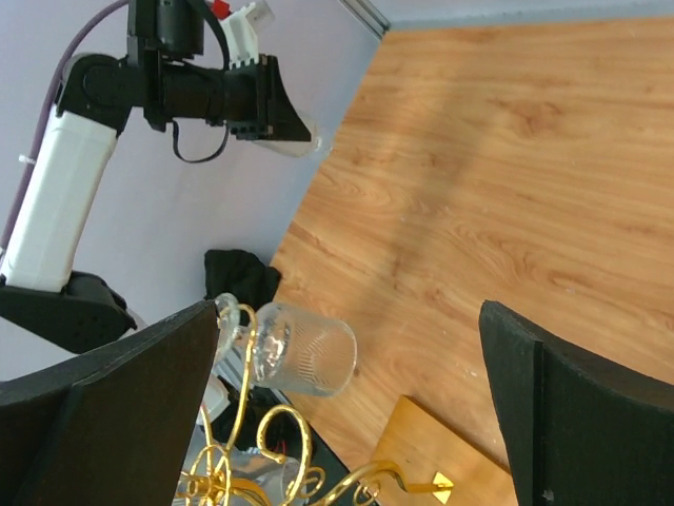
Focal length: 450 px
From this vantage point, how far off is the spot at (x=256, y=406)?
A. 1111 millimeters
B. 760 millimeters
B
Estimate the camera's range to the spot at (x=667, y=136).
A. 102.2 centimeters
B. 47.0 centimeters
B
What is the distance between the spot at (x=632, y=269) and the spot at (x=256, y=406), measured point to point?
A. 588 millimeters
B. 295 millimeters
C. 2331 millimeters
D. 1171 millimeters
A
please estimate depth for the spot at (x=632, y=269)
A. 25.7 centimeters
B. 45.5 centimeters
B
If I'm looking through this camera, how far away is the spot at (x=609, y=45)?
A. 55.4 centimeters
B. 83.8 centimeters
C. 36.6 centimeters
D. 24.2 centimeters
A
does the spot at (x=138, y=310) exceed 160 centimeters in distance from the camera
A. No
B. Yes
A
